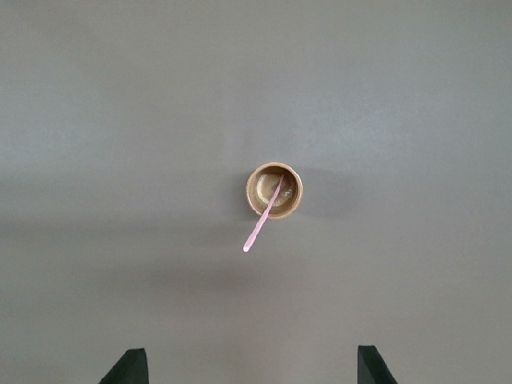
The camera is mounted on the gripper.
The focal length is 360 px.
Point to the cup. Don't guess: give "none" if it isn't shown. (254, 192)
